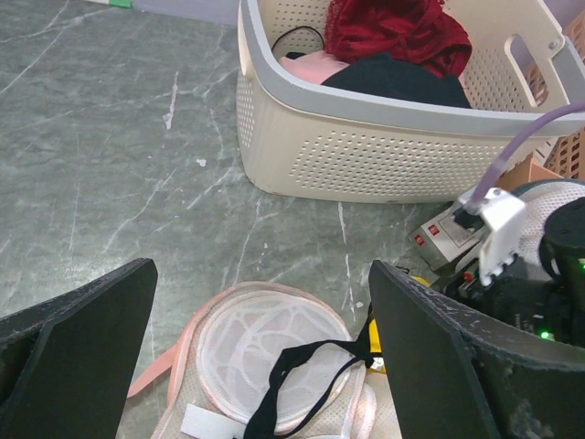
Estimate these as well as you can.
The black strap at <303, 379> — depth (metres)?
Answer:
0.358 meters.
What depth would a depth sensor at the camera report for the surface at <219, 97> (metres)?
Answer:
Its depth is about 0.551 meters.
If I drew a straight line from the black strap at <303, 379> to the surface at <475, 58>, how long would it be (metres)?
Answer:
My estimate is 0.499 meters.
What's the 3D distance the surface at <43, 391> to the surface at <116, 132> (metres)?
Answer:
It's about 0.465 meters.
Pick the nearer of the surface at <483, 187> and the surface at <43, 391>.
Answer:
The surface at <43, 391>.
what depth is the surface at <306, 126> at
Give it in metres.
Answer:
Close to 0.369 meters.
